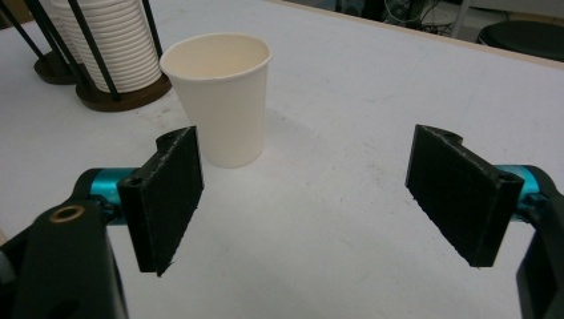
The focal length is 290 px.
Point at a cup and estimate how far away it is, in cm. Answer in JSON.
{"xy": [220, 100], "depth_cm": 19.1}
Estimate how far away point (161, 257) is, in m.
0.08
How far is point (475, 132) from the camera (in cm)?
27.3
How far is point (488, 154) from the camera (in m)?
0.25
